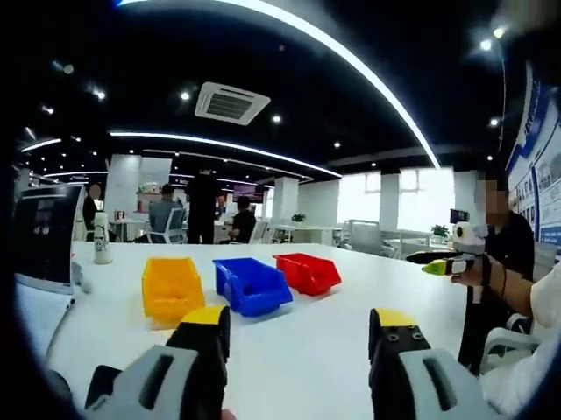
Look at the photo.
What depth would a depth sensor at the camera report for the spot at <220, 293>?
0.40 m
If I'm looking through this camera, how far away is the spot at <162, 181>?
3.09 m
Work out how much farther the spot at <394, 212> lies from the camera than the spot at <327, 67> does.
2.53 m
